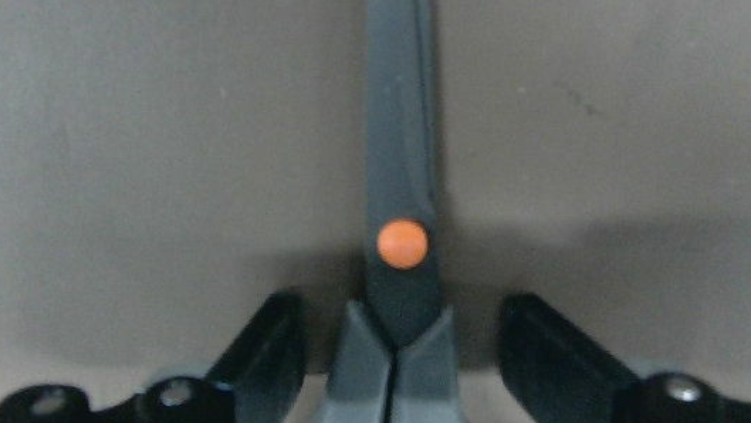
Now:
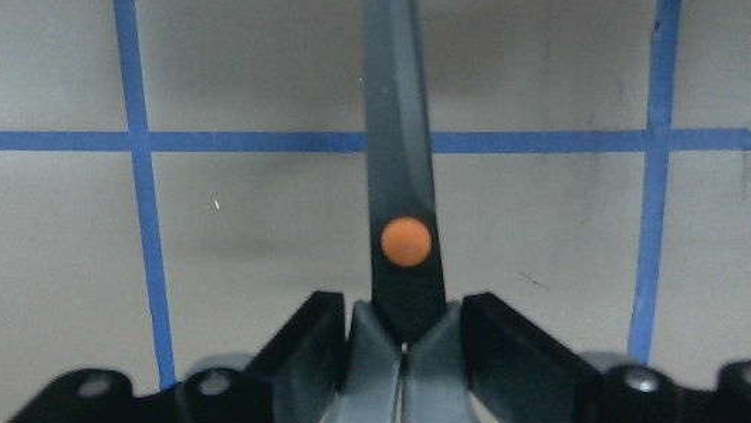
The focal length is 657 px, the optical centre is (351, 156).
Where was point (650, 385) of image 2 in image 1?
on the gripper
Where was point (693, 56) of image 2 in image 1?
out of view
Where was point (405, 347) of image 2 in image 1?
moved
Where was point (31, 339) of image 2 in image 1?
out of view
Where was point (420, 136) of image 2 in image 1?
moved
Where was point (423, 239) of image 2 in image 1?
moved
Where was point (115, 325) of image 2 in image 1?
out of view
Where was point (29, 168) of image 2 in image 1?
out of view
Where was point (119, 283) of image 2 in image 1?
out of view
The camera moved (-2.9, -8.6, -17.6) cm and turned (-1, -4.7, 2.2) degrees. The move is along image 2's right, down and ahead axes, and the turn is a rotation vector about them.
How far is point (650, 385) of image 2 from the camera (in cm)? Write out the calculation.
Match in image 1: it moves with the camera, so can't triangulate
Estimated depth ~ 10.0 cm
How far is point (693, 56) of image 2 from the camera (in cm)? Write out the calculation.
Match in image 1: out of view, so can't triangulate
Estimated depth ~ 27.8 cm
